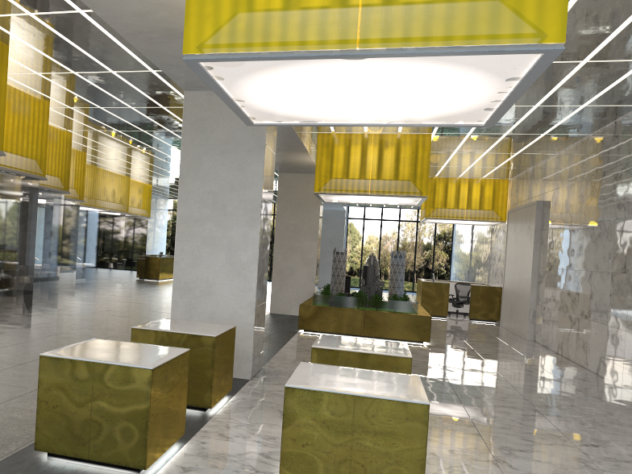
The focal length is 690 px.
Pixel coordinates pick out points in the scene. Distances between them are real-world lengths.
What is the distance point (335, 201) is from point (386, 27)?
1781 centimetres

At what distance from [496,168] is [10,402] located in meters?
22.1

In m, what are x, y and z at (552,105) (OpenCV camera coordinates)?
(4.87, -2.80, 16.59)

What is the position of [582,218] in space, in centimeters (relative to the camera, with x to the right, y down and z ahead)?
(669, -45, 2036)

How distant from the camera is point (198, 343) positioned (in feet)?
32.1

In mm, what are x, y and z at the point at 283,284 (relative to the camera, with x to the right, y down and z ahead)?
(-1254, 1792, 26676)

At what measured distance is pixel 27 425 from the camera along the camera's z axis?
26.5ft

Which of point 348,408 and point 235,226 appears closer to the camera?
point 348,408

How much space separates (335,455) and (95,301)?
67.3 feet

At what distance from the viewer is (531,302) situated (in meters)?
24.9

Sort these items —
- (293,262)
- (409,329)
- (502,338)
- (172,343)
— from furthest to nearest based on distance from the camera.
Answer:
(293,262) > (502,338) > (409,329) > (172,343)

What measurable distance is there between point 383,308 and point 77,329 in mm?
8967

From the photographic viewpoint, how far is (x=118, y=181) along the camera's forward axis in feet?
114

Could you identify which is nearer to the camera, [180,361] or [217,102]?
[180,361]

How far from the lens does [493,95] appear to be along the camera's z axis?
25.4ft

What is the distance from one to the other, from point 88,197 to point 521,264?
18.1 m

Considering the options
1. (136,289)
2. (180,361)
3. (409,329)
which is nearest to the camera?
(180,361)

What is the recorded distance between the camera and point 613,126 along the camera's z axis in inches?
726

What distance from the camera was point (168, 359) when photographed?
7426 mm

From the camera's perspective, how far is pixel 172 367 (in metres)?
7.60

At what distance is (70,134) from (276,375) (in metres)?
12.4

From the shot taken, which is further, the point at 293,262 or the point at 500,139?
the point at 293,262

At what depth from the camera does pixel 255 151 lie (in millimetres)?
12927
